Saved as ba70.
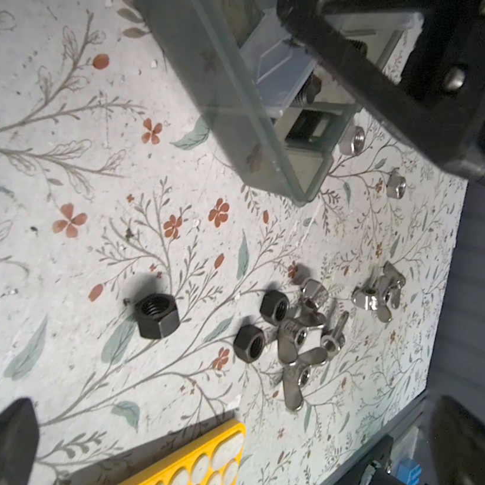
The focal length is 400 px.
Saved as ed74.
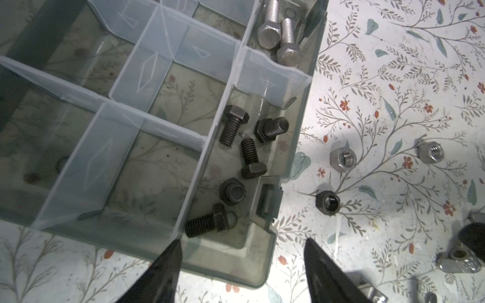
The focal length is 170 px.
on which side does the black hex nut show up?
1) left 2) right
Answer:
2
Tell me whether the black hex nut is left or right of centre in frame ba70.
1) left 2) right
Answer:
1
